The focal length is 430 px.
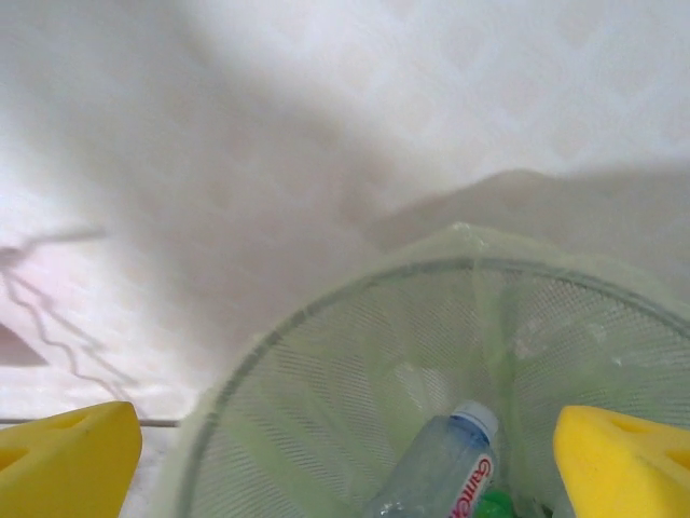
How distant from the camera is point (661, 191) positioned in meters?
0.288

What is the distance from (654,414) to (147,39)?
36.7 centimetres

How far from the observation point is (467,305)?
11.49 inches

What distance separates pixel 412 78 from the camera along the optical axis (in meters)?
0.261

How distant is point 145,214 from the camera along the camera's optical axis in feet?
1.171

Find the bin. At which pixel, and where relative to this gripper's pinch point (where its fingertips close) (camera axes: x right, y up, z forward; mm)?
(325, 378), offset (-14, -42, 192)

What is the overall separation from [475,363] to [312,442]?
13.2 centimetres

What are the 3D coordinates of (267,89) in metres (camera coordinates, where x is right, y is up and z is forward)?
(-0.050, 0.113, 0.276)

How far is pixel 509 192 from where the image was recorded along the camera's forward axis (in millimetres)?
303

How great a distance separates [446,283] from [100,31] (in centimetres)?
27.6

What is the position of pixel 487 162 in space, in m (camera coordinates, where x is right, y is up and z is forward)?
(0.098, 0.069, 0.290)

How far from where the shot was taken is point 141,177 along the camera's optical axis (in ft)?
1.095

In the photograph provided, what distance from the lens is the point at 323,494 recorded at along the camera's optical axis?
1.004ft

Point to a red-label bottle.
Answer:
(437, 473)

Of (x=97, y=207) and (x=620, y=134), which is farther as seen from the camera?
(x=97, y=207)

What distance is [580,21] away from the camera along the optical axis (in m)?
0.231

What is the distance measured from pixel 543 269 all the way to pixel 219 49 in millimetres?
243

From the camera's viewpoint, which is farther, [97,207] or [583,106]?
[97,207]

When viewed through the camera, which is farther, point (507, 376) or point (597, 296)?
point (507, 376)
